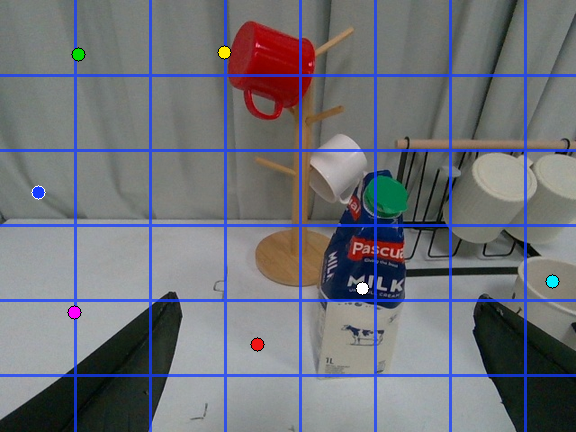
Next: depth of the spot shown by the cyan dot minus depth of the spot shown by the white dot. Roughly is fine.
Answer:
12 centimeters
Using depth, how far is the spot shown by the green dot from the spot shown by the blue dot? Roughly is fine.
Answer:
26 centimeters
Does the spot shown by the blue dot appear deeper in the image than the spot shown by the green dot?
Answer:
yes
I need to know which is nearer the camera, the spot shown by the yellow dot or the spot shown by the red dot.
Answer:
the spot shown by the red dot
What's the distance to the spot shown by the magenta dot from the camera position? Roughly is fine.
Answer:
44 centimeters
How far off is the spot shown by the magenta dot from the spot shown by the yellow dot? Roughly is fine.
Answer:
38 centimeters
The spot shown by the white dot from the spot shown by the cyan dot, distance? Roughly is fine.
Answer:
27 centimeters
